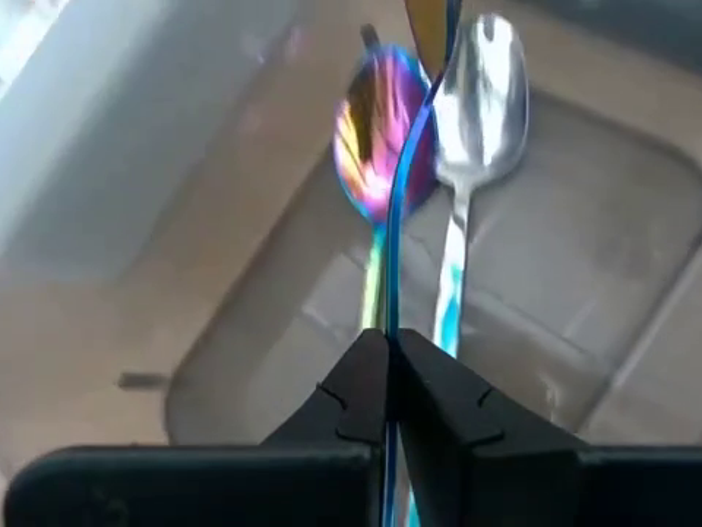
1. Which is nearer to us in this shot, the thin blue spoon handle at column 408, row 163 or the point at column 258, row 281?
The thin blue spoon handle at column 408, row 163.
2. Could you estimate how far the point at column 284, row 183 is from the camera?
179 millimeters.
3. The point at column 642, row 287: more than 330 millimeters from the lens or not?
No.
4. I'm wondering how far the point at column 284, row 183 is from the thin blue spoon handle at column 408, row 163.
57 millimeters.
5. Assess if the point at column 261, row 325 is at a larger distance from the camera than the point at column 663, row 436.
Yes.
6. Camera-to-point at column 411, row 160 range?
141 millimeters.
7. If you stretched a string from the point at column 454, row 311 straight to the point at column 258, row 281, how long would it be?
72 millimeters.
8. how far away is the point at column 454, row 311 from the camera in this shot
142 millimeters.
